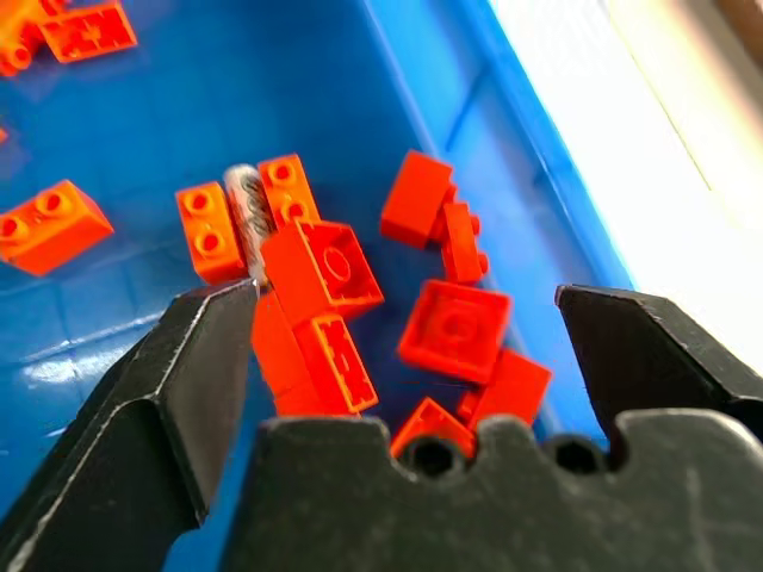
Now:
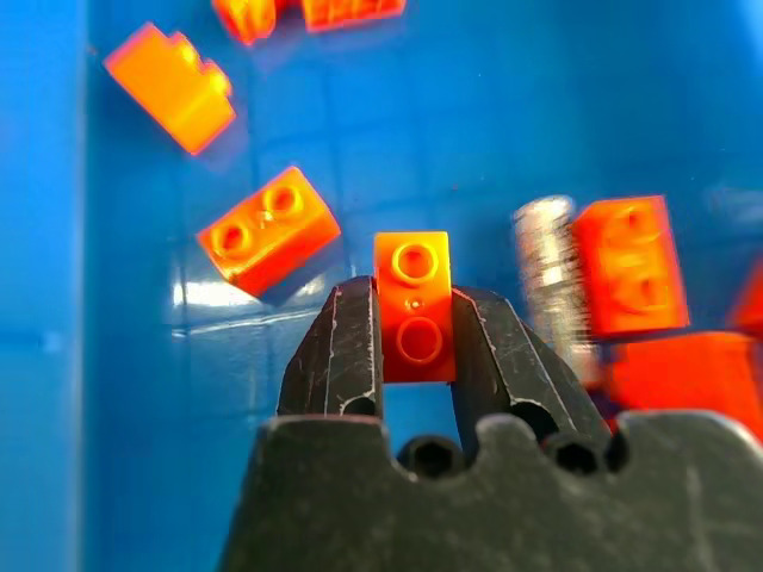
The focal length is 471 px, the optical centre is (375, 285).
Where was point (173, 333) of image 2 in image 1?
out of view
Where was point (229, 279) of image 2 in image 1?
[9, 259]
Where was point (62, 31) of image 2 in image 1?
out of view
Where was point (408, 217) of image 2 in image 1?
[156, 195]
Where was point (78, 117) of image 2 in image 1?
out of view
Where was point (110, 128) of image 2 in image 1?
out of view
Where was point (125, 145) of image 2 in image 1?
out of view
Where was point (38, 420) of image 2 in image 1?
out of view
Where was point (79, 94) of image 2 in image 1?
out of view
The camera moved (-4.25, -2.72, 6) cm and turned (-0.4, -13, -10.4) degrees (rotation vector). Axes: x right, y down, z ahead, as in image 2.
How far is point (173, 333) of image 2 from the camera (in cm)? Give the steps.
In image 1: out of view, so can't triangulate
Depth by eye ≈ 12.6 cm
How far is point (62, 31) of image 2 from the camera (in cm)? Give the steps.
In image 1: out of view, so can't triangulate
Depth by eye ≈ 13.9 cm
